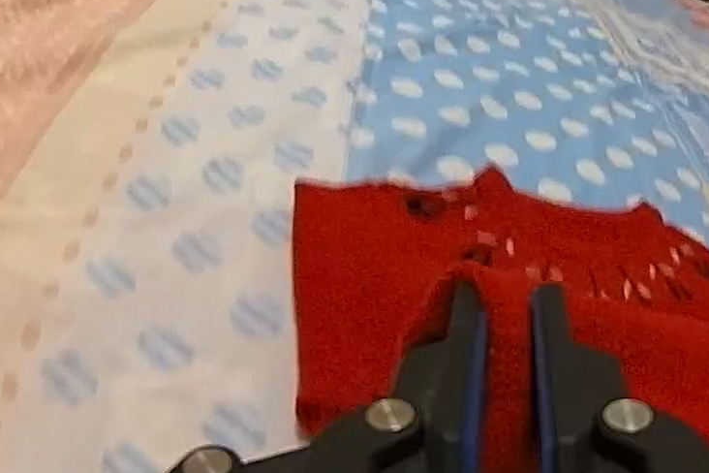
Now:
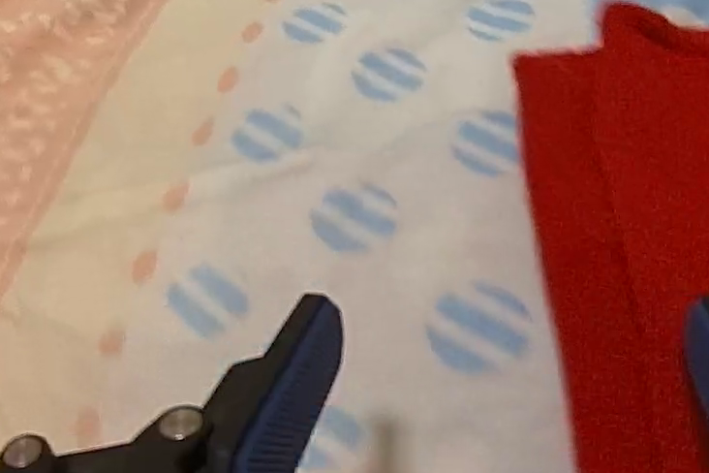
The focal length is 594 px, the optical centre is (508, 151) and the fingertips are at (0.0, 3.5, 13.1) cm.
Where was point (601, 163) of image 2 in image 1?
[330, 247]
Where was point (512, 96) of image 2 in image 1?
[291, 204]
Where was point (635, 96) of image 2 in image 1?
[355, 217]
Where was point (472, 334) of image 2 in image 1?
[252, 320]
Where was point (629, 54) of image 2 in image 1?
[363, 196]
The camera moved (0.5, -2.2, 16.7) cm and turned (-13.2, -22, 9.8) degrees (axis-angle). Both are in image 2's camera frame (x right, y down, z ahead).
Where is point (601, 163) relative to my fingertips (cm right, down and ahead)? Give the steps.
Match in image 1: (330, 247)
Lens distortion: too large to triangulate
Depth by eye ≈ 17.3 cm
Right of the camera = (x − centre x) × depth / focal length = (601 − 508) × 17.3 / 594 = 2.7 cm
Down from the camera = (y − centre y) × depth / focal length = (163 − 151) × 17.3 / 594 = 0.3 cm
From the fingertips = (right, down, depth) − fingertips = (2.7, 0.3, 17.3) − (0.0, 3.5, 13.1) = (2.7, -3.2, 4.2) cm
Between the fingers? no
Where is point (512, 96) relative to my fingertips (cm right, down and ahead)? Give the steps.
Match in image 1: (291, 204)
Lens distortion: too large to triangulate
Depth by eye ≈ 22.6 cm
Right of the camera = (x − centre x) × depth / focal length = (512 − 508) × 22.6 / 594 = 0.2 cm
Down from the camera = (y − centre y) × depth / focal length = (96 − 151) × 22.6 / 594 = -2.1 cm
From the fingertips = (right, down, depth) − fingertips = (0.2, -2.1, 22.6) − (0.0, 3.5, 13.1) = (0.2, -5.6, 9.5) cm
Between the fingers? no
